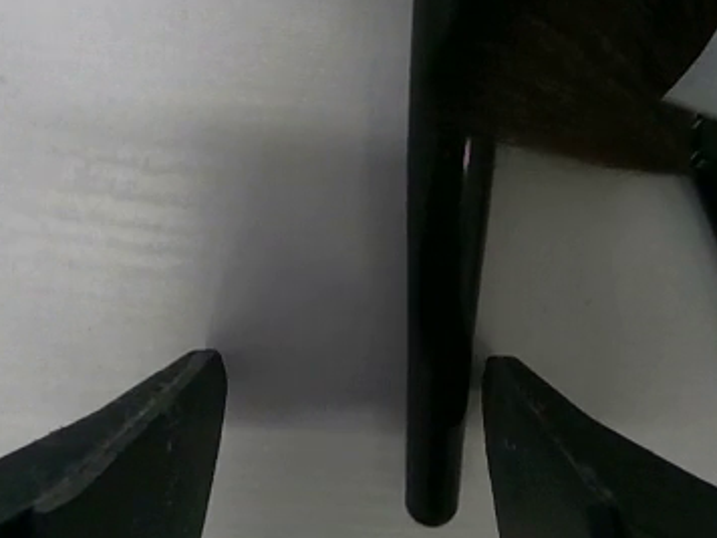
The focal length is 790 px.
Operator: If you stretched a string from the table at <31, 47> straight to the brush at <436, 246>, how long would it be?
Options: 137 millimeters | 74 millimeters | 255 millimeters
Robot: 74 millimeters
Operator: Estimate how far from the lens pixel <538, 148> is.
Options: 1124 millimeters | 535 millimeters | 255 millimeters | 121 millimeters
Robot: 121 millimeters
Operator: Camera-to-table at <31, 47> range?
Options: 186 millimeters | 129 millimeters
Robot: 129 millimeters
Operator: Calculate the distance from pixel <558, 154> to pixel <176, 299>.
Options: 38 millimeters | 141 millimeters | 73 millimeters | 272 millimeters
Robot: 73 millimeters
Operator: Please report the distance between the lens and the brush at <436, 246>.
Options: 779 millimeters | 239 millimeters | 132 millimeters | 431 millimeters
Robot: 132 millimeters
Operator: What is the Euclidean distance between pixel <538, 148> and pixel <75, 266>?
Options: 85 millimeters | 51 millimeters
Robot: 85 millimeters
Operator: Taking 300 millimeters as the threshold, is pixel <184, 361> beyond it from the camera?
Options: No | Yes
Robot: No
